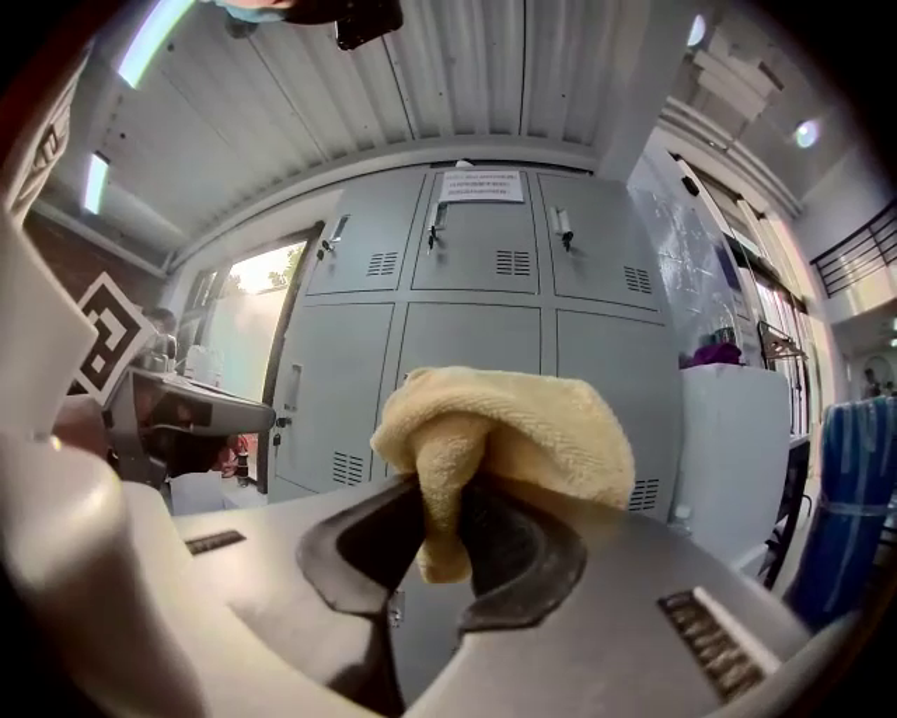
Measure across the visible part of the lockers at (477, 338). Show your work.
Actual size ~ 25.1 cm
Endpoints: (404, 337), (539, 339)
Apparent size = sqrt((539 - 404)**2 + (339 - 337)**2) = 135 px
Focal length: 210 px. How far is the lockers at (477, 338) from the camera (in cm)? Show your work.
Distance from the camera = focal length * actual size / apparent size = 210 * 25.1 / 135 = 39.0 cm
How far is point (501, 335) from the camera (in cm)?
37.4
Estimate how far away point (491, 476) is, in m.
0.097
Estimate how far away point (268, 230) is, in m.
1.499
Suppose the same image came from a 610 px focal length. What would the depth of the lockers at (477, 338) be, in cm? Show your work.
Distance from the camera = focal length * actual size / apparent size = 610 * 25.1 / 135 = 113.4 cm
